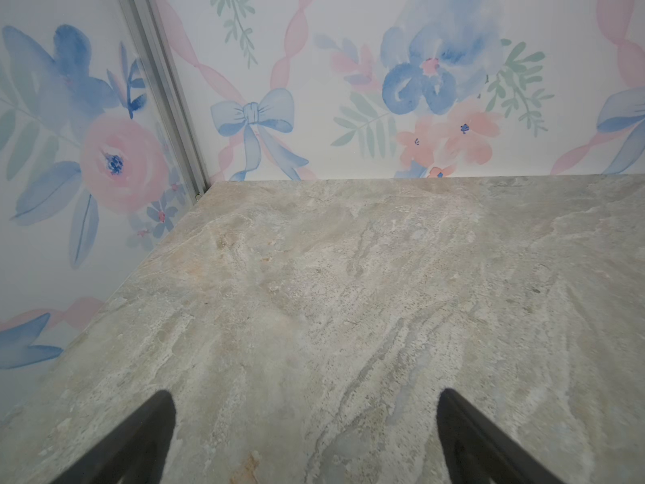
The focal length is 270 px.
Question: distance camera the point at (528,105)
Answer: 401 millimetres

Question: distance camera the point at (208,192)
Answer: 445 millimetres

Question: distance camera the point at (54,432)
Answer: 174 millimetres

Question: distance camera the point at (219,236)
Answer: 345 millimetres

Question: distance camera the point at (350,172)
Answer: 475 millimetres

